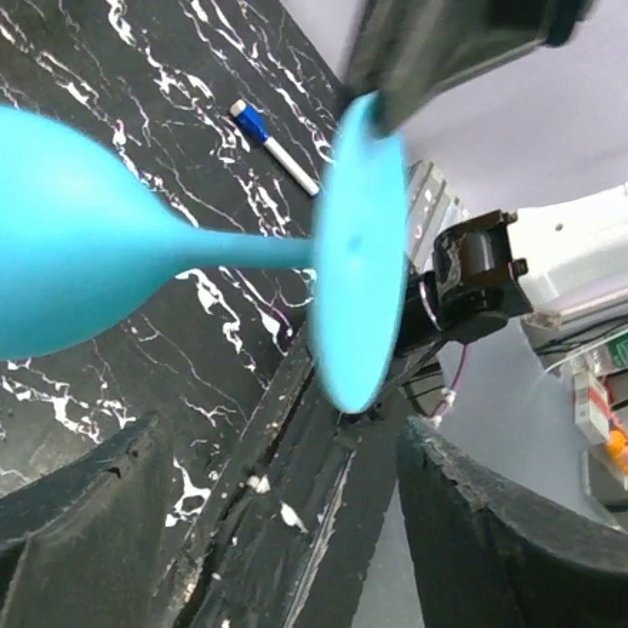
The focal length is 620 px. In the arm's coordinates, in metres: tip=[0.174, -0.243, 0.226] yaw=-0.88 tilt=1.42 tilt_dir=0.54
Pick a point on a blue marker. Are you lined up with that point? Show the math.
Blue marker: at (246, 113)
Spot straight below the gripper: (281, 421)
Offset right in the picture ≈ 0.142 m, ignoring height (the point only appears left of the landing spot because of the viewpoint)
Offset up in the picture ≈ 0.372 m
Picture right, in the arm's axes = (cos(yaw), sin(yaw)) = (cos(-0.88), sin(-0.88)) = (0.637, -0.771)
Picture up, in the arm's axes = (-sin(yaw), cos(yaw)) = (0.771, 0.637)
Move = offset right · picture right + offset up · picture up = 0.142 · (0.637, -0.771) + 0.372 · (0.771, 0.637) = (0.377, 0.127) m
Target = tip + move = (0.174, -0.243) + (0.377, 0.127) = (0.551, -0.116) m
Length of the move = √(0.377² + 0.127²) = 0.398 m
Lined up (within 0.02 m)? 0.398 ≥ 0.02, so no
